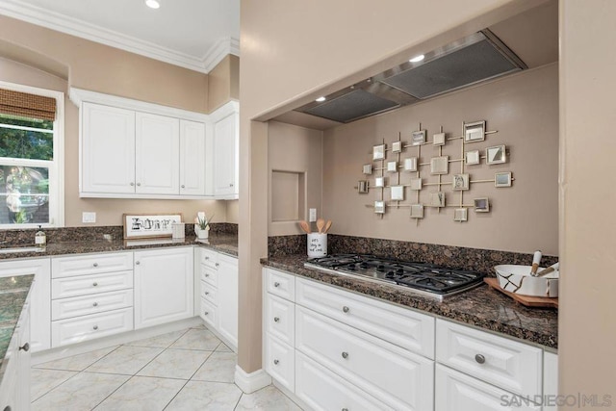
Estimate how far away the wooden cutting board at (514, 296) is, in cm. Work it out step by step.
Opposite edges: (484, 281), (558, 305)
Actual size ≈ 27.8 cm
Apparent size = √((558 − 484)² + (305 − 281)²) = 78 px
Focal length ≈ 300 px
Distance from the camera = focal length × actual size ÷ apparent size = 300 × 27.8 ÷ 78 = 106.9 cm
